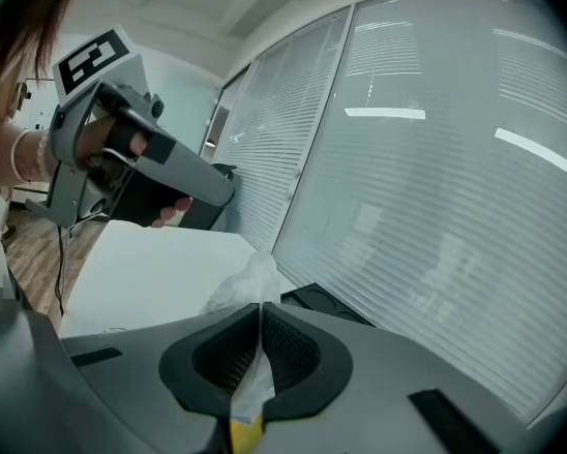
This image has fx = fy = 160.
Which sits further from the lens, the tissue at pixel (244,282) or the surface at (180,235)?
surface at (180,235)
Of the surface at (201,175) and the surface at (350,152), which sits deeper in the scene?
surface at (350,152)
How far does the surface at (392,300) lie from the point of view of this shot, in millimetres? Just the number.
335
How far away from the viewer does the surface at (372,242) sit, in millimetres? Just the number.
394
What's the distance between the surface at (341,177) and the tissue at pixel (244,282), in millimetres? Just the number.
467
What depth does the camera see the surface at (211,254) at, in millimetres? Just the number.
512
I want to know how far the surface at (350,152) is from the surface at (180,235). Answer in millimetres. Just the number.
680
